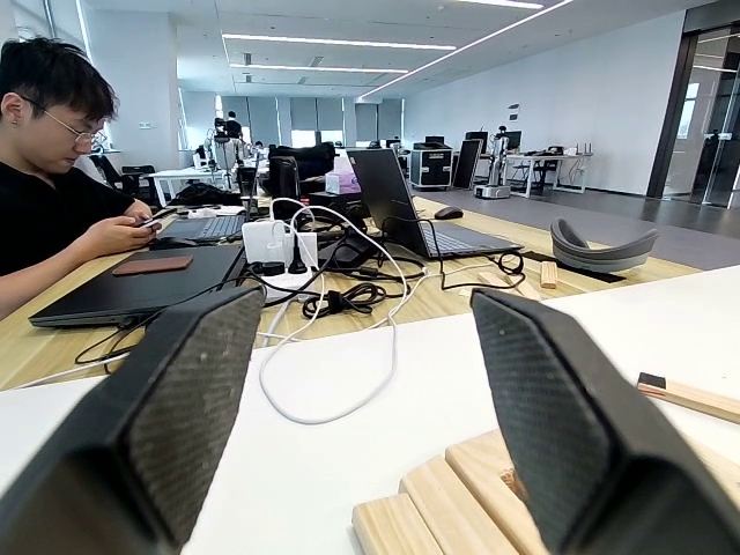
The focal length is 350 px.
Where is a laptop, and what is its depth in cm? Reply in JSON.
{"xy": [170, 288], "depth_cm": 55.8}
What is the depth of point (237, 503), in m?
0.23
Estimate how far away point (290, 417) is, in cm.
30.5
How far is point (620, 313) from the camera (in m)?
0.48
